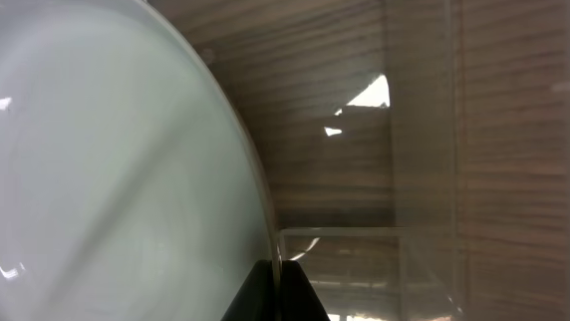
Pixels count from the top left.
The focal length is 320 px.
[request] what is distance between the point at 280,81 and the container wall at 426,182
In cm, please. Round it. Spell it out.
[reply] ten centimetres
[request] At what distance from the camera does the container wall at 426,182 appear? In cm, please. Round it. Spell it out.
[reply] eighteen centimetres
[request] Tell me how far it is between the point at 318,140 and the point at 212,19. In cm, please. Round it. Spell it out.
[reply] ten centimetres
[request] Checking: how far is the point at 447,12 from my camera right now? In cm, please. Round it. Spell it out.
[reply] seventeen centimetres
